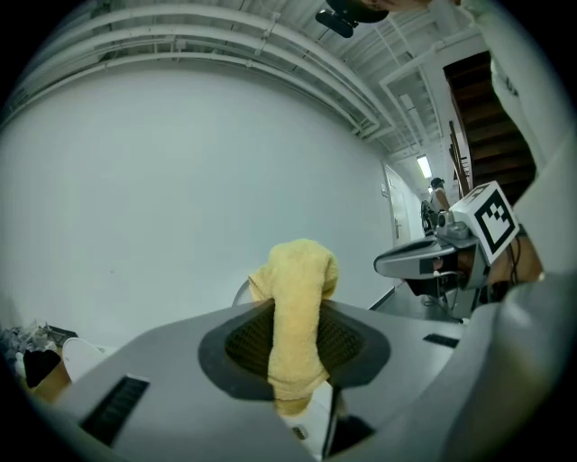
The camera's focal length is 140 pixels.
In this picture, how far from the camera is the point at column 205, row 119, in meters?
Its depth is about 0.576 m.
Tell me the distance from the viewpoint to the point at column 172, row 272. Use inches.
I'd estimate 18.3 in.
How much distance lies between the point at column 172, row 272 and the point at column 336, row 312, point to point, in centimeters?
66.2 cm
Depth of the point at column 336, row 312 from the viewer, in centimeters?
Around 8.2 cm.
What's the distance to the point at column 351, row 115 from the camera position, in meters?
1.241 m, roughly.
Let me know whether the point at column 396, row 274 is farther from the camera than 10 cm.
Yes.
